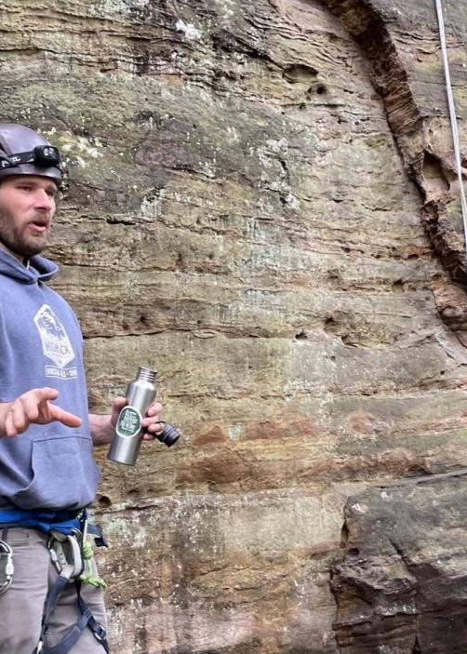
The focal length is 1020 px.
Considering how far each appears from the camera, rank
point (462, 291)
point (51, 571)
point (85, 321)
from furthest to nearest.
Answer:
point (462, 291) > point (85, 321) > point (51, 571)

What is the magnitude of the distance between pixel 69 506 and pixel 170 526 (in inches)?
74.2

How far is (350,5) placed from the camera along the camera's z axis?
262 inches

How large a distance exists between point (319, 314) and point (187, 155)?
123 centimetres

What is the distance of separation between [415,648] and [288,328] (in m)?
1.94

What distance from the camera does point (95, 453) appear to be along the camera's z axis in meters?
5.15

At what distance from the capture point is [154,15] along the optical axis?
584 centimetres

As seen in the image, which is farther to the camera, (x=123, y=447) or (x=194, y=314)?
(x=194, y=314)

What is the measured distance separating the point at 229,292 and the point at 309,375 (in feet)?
2.25

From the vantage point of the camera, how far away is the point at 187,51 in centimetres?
597

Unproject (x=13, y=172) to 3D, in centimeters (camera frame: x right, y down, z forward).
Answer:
(-80, -56, 374)

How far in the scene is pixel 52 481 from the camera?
348cm

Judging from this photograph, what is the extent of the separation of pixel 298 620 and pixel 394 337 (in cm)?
185

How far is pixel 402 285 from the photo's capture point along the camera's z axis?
6470 mm

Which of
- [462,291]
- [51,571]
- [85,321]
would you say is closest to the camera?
[51,571]

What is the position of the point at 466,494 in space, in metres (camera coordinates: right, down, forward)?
(1.36, 0.98, 5.92)

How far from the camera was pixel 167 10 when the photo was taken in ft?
19.3

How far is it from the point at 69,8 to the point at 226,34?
3.38 feet

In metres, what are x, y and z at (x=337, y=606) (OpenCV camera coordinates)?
(0.59, 1.58, 5.69)

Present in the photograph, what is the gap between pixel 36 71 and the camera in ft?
17.8

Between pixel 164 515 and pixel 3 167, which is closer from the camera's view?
pixel 3 167

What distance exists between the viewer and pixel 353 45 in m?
6.73

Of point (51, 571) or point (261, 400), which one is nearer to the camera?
point (51, 571)
